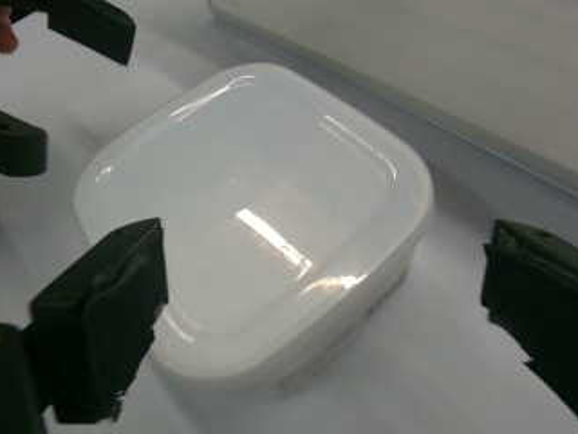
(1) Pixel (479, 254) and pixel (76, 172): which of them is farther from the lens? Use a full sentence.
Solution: In this photo, of pixel (479, 254) and pixel (76, 172), the more distant one is pixel (76, 172).
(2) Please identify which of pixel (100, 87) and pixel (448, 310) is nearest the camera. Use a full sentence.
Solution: Checking pixel (100, 87) against pixel (448, 310), the one with less depth is pixel (448, 310).
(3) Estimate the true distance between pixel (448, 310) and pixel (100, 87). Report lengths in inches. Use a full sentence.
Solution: As the crow flies, pixel (448, 310) to pixel (100, 87) is 11.9 inches.
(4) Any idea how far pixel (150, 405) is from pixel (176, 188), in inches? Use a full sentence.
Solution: The vector from pixel (150, 405) to pixel (176, 188) has a length of 3.9 inches.
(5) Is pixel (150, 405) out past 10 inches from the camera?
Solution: no
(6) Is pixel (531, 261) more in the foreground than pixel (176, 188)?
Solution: yes
